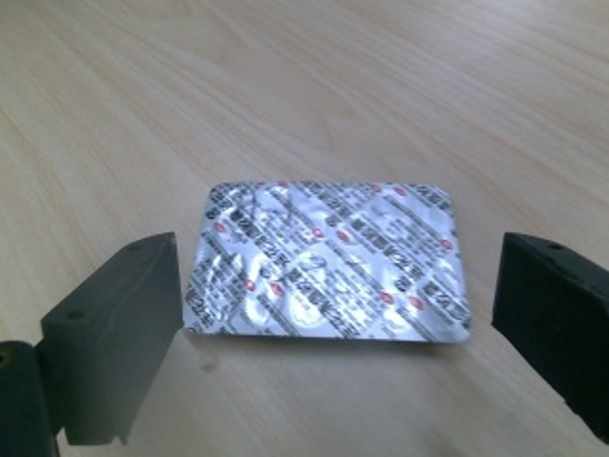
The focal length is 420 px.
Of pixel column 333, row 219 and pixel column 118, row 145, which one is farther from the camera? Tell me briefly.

Pixel column 118, row 145 is deeper.

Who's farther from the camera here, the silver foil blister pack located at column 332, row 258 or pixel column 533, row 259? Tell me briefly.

The farther one is the silver foil blister pack located at column 332, row 258.

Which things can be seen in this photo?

A silver foil pack, a light wood-grain surface and two black gripper fingers can be seen.

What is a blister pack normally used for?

It is normally used to hold and protect individual doses of medicine, such as tablets or capsules.

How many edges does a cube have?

A cube has twelve edges.

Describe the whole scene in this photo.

A silver foil blister pack with dark printed text and small red marks lies on a light wood-grain surface. Two black gripper fingers reach in from the left and right, one on each side of the pack. The image is slightly blurry.

